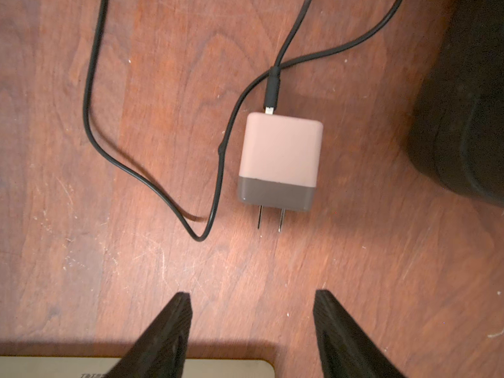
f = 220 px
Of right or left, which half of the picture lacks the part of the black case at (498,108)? left
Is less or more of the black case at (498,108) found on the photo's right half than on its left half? more
